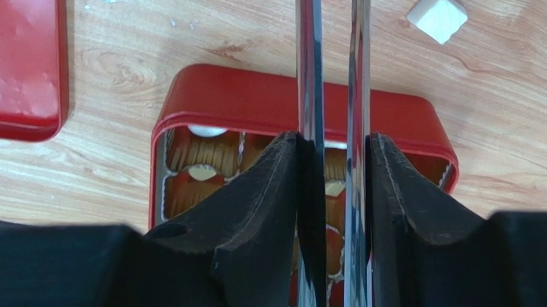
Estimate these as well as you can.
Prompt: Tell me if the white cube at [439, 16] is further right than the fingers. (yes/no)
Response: Yes

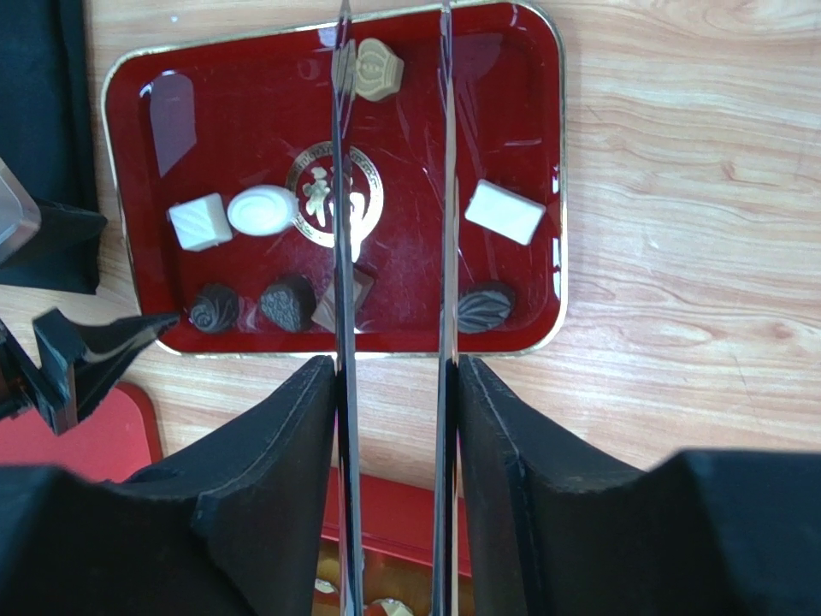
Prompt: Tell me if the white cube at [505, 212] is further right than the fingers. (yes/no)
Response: Yes

